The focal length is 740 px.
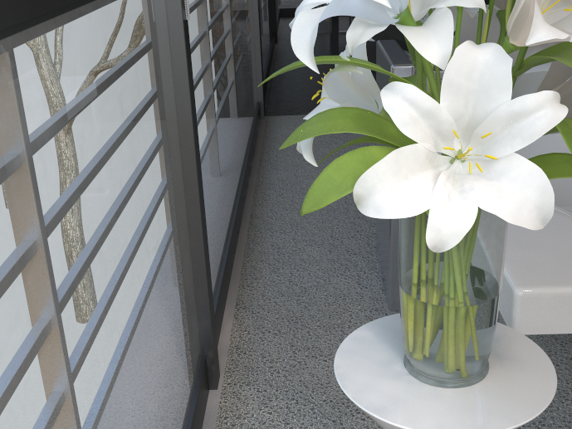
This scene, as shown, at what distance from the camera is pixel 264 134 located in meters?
3.94

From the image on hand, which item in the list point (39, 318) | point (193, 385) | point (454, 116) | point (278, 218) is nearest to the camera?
point (454, 116)

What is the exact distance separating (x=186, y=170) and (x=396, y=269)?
2.49ft

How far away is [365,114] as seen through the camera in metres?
0.86

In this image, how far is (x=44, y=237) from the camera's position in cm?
319

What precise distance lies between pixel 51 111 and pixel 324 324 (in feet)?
22.1

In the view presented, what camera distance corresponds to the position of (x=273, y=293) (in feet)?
7.45

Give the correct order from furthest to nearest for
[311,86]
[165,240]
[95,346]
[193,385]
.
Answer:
[311,86] > [165,240] > [193,385] > [95,346]

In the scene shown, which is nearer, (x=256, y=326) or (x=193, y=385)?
(x=256, y=326)

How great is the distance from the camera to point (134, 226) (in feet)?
4.72

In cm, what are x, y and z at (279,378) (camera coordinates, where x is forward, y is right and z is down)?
(185, -2, 41)

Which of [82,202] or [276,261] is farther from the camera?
[276,261]

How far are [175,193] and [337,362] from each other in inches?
51.5

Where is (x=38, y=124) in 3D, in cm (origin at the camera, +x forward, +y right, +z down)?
(168, -57, -21)

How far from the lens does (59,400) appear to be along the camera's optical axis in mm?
2998

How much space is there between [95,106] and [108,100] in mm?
75

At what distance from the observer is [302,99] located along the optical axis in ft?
13.9

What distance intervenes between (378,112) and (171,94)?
1437mm

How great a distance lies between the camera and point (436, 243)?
74 cm

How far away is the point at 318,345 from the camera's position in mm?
1987

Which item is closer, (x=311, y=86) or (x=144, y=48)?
(x=144, y=48)

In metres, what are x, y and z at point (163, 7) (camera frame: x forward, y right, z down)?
(2.39, -0.40, -0.67)

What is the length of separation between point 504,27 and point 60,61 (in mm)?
7691
